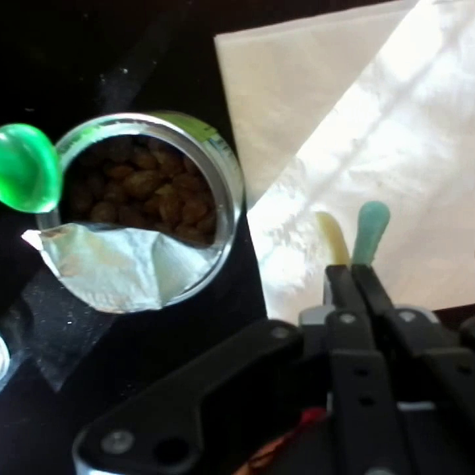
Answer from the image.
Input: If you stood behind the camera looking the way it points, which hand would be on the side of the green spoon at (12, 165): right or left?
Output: left
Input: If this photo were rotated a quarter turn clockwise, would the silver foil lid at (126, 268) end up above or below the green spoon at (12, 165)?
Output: below
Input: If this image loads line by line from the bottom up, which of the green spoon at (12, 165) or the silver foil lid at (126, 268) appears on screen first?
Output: the silver foil lid
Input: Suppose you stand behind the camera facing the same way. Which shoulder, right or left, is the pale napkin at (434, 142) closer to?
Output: right
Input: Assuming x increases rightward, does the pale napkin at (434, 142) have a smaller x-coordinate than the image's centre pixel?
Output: no
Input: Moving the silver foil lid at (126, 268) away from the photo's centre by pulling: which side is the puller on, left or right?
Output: left
